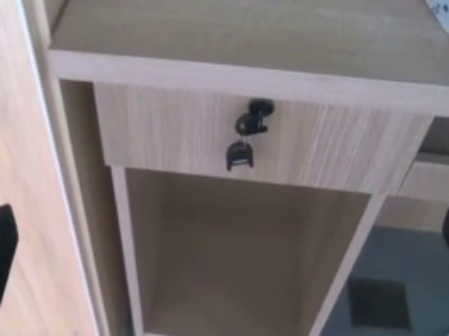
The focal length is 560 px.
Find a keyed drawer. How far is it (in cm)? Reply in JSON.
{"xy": [329, 146], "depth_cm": 48.6}
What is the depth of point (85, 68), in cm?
42.6
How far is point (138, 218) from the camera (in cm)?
67.7
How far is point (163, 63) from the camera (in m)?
0.42
